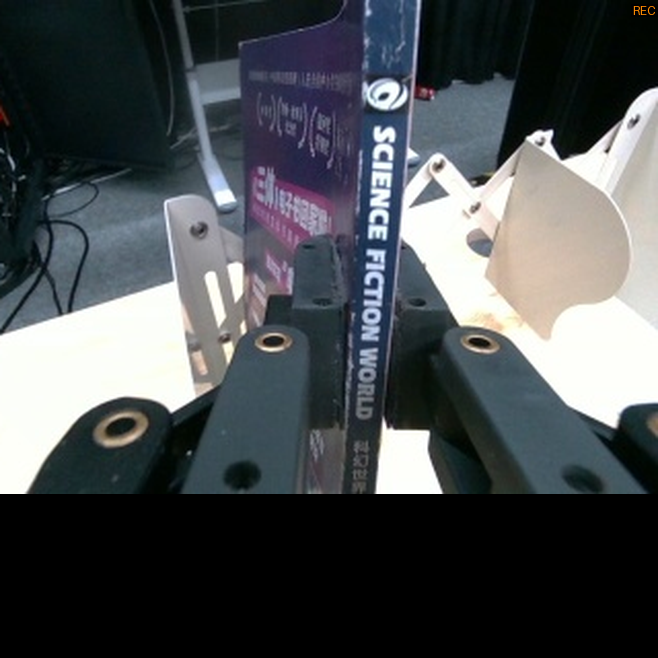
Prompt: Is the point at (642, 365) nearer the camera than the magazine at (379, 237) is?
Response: No

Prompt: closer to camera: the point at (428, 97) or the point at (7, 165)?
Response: The point at (7, 165)

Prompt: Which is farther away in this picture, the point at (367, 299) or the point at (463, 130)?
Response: The point at (463, 130)

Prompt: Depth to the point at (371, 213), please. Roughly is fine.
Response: Approximately 7cm

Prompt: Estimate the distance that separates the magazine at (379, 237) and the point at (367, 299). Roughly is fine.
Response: Approximately 1cm

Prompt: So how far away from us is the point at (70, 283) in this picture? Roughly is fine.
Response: Approximately 132cm

